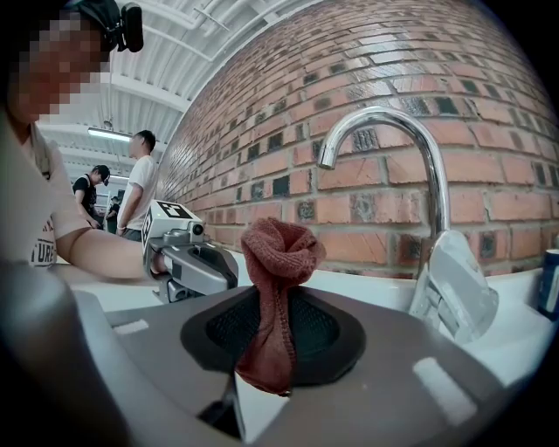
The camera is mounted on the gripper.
how far away is the spot at pixel [384, 126] from the spot at pixel [260, 165]
[millimeters] Digits only. -> 288
The spot at pixel [326, 190] is how far from the camera? [millimeters] Digits only. -> 229
Which would the camera see as farther away: the spot at pixel [384, 126] or the spot at pixel [311, 117]? -> spot at pixel [311, 117]
Which is closer to where the photo was taken from, the spot at pixel [348, 131] or the spot at pixel [338, 159]? -> spot at pixel [348, 131]
How far is the spot at pixel [337, 216] from where the picture was taken? [millimeters] Digits only. -> 216
Now find how far the spot at pixel [311, 117] is from the spot at pixel [338, 159]. [millimeters] Digits only. -> 131
the depth at the spot at pixel [260, 165]? [millimeters] Digits only. -> 331
what is distance between the spot at pixel [348, 131] and the spot at pixel [337, 216]
[millimeters] Digits only. -> 133
